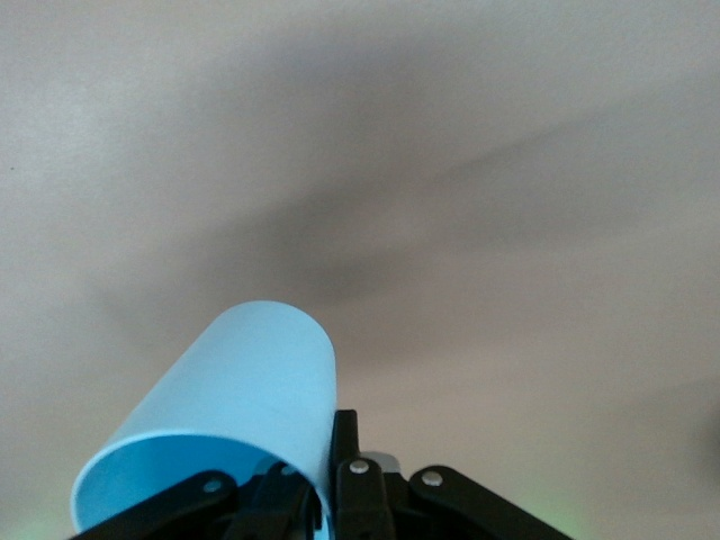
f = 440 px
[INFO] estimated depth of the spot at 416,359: 338 mm
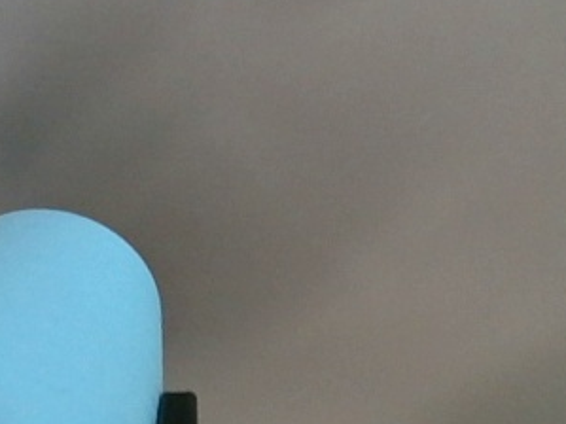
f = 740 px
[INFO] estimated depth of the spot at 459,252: 416 mm
